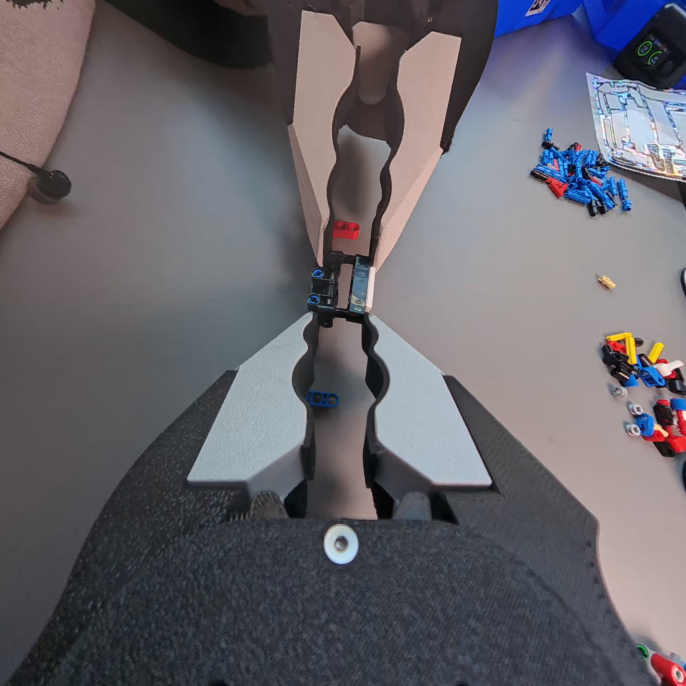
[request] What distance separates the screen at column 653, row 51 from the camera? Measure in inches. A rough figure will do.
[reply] 14 in or so.
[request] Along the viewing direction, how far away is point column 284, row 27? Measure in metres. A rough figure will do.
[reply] Maybe 0.12 m.
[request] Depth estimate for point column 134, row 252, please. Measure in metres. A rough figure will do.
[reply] The depth is 0.16 m.
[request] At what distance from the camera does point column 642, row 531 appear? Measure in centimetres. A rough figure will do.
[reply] 18 cm, roughly.
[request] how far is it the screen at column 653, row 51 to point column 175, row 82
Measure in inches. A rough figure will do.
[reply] It's about 21 in.
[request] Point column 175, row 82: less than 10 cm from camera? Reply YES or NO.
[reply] NO
